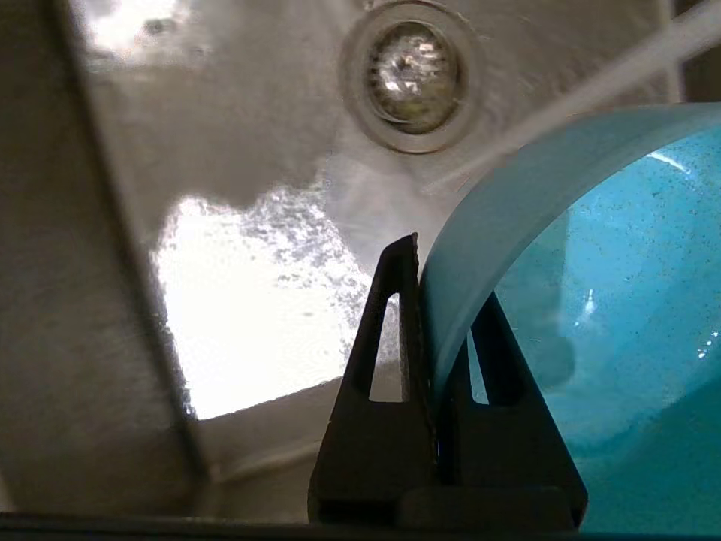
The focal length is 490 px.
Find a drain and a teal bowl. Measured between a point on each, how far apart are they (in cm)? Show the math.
Drain: pixel (412, 57), depth ≈ 38.2 cm
Teal bowl: pixel (656, 235), depth ≈ 13.7 cm
Gap across the image ≈ 17.0 cm
Depth gap = 38.2 - 13.7 = 24.5 cm
Total distance = √(gap across the image² + depth gap²) = √(17.0² + 24.5²) = 29.8 cm
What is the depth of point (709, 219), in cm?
13.2
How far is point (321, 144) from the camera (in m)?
0.373
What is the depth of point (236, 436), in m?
0.379
